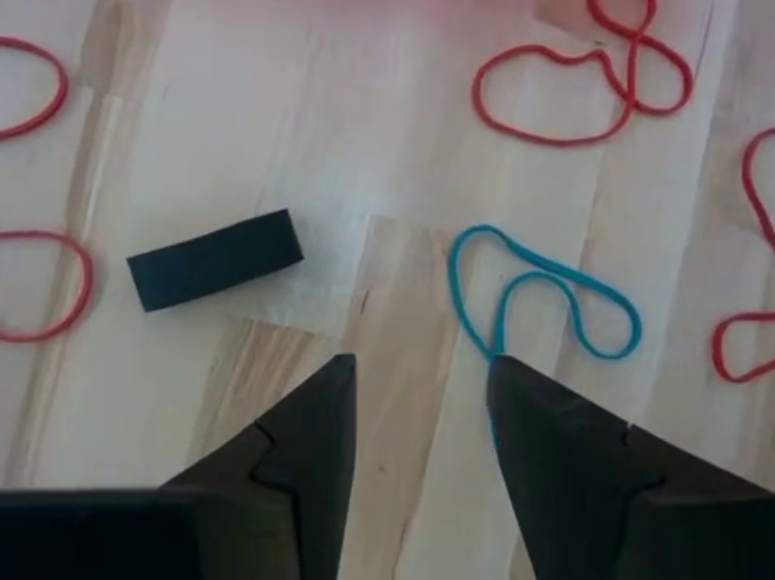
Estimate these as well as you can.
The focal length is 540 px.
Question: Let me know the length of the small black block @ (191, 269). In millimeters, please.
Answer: 54 mm

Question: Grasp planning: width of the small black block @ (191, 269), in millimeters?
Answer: 18 mm

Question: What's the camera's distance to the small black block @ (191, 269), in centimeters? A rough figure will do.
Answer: 17 cm

